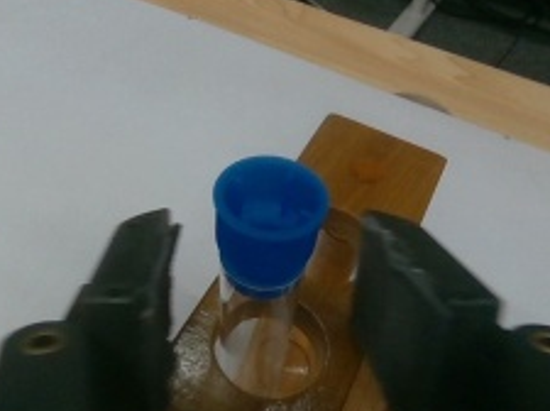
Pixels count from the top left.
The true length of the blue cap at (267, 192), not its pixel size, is 0.02 m.
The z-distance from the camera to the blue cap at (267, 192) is 0.07 m.
